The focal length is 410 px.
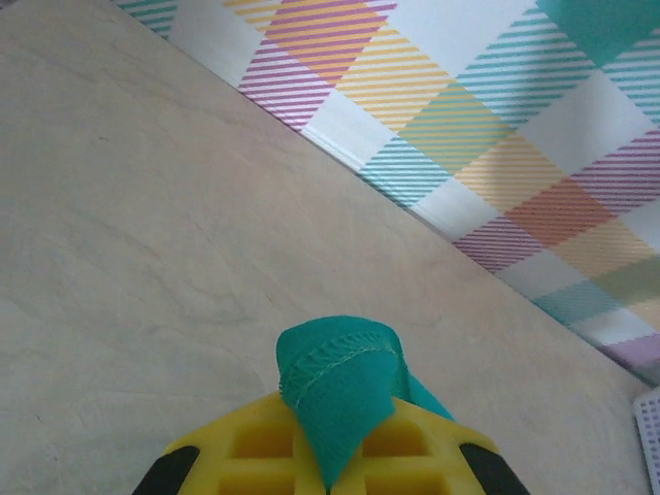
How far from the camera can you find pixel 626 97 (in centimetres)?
36.6

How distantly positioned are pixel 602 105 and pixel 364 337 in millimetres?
423

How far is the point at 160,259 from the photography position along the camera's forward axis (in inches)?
13.30

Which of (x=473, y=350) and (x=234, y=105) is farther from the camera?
(x=473, y=350)

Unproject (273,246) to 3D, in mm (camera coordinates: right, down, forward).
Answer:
(-50, -2, 403)

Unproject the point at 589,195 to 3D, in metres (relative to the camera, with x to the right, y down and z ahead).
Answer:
(0.302, -0.061, 0.457)

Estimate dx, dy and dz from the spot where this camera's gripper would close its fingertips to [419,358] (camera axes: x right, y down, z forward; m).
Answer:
(0.103, 0.085, 0.350)

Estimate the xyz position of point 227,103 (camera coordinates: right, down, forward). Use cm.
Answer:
(-10.7, -16.1, 44.7)

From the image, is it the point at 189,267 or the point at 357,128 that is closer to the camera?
the point at 189,267

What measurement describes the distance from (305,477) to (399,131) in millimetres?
441

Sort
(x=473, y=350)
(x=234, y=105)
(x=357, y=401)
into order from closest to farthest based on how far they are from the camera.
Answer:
(x=357, y=401)
(x=234, y=105)
(x=473, y=350)

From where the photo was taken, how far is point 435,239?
21.42 inches

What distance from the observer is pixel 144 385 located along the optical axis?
294 mm

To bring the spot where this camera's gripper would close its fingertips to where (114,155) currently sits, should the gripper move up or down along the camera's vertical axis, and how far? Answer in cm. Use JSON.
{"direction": "up", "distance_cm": 11.8}

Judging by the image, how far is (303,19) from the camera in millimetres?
385

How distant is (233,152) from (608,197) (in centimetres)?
42.0

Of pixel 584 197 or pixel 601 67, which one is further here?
pixel 584 197

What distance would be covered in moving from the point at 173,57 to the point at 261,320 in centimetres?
29.9

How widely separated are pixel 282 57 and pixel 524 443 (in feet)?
1.70

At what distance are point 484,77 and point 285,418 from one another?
0.40m

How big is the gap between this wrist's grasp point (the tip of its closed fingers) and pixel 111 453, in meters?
0.25

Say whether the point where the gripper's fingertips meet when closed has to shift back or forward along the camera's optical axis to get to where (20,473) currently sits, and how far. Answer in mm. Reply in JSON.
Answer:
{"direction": "forward", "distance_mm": 148}

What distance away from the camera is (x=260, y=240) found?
1.303ft

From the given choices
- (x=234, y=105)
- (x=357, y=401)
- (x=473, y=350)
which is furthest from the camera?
(x=473, y=350)

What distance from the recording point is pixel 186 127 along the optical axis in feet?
1.33

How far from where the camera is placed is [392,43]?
0.38m

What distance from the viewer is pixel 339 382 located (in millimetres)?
69
